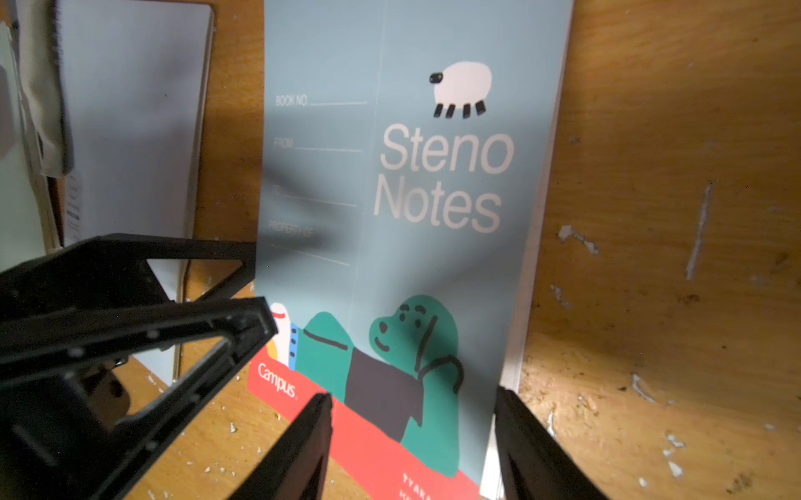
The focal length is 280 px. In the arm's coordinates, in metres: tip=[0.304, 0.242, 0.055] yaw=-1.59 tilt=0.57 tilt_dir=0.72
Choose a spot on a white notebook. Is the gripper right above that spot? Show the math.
White notebook: pixel (134, 49)
Going straight down, the gripper lands at: (437, 361)
Offset right in the picture ≈ -0.230 m
Offset up in the picture ≈ 0.180 m
Picture right, in the arm's axes = (cos(yaw), sin(yaw)) = (cos(-1.59), sin(-1.59)) = (-0.019, -1.000)
Picture up, in the arm's axes = (-sin(yaw), cos(yaw)) = (1.000, -0.019)
Move = offset right × picture right + offset up × picture up = -0.230 × (-0.019, -1.000) + 0.180 × (1.000, -0.019) = (0.184, 0.227) m
Target = tip + move = (0.304, 0.242) + (0.184, 0.227) = (0.488, 0.469) m
Length of the move = √(0.184² + 0.227²) = 0.292 m
Lined up (within 0.02 m)? 0.292 ≥ 0.02, so no
